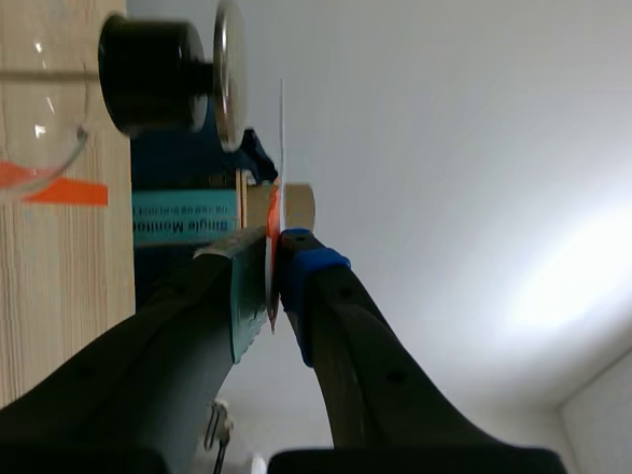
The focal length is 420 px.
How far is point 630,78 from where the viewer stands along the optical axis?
36.21 inches

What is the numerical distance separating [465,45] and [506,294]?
0.964 m

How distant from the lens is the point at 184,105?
133mm

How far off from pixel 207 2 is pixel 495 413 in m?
2.436

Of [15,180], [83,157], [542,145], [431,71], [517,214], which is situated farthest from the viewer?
[517,214]

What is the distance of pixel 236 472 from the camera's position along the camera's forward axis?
7.319 ft

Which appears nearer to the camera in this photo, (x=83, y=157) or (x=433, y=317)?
(x=83, y=157)

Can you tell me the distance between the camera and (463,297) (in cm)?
151.9

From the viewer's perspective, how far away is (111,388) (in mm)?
61

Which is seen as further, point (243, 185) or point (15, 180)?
point (243, 185)

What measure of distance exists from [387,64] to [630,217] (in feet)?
2.964

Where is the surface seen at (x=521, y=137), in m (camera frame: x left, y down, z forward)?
(-0.503, -0.244, 1.021)

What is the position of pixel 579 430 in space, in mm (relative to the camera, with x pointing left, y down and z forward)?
(-1380, 1012, 2189)

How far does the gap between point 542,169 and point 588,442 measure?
1788mm

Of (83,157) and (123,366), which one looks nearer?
(123,366)

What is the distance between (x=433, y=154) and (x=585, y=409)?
1.888 m

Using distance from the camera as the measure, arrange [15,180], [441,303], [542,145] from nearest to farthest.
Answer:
[15,180] < [542,145] < [441,303]

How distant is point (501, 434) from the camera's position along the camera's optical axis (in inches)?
89.98

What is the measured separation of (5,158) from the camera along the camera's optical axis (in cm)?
24.9

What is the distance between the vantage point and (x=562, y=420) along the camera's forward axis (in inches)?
90.95

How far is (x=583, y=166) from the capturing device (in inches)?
42.91

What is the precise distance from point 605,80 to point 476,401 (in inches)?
71.45

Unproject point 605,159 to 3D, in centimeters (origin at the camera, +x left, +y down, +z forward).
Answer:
(-75.1, -20.0, 107.7)
